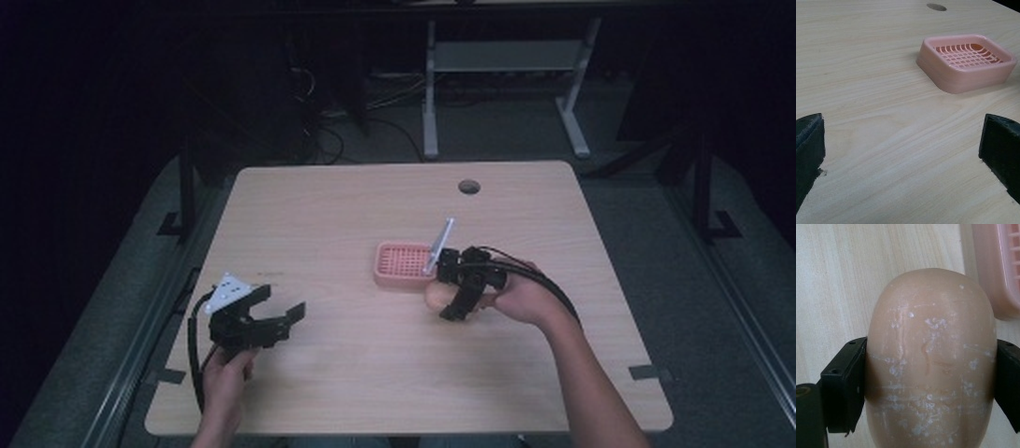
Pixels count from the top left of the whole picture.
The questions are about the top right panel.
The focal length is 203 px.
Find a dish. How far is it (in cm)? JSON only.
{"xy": [966, 61], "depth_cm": 29.0}
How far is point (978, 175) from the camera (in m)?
0.18
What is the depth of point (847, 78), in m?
0.25
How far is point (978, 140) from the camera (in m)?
0.21
